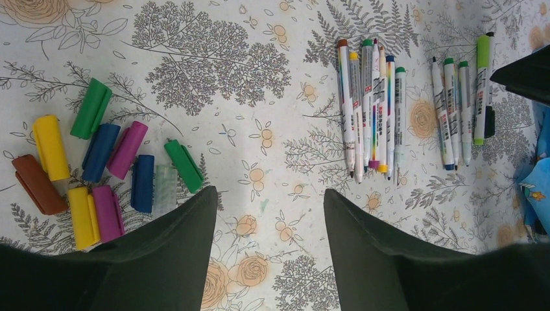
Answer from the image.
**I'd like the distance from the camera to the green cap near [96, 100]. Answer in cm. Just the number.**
18.6

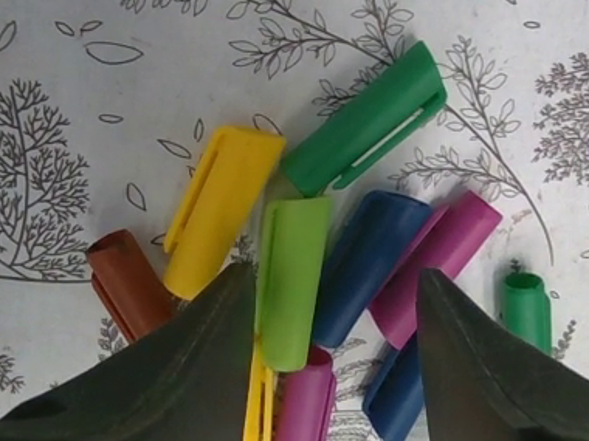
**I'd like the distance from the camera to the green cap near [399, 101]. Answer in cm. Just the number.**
14.4

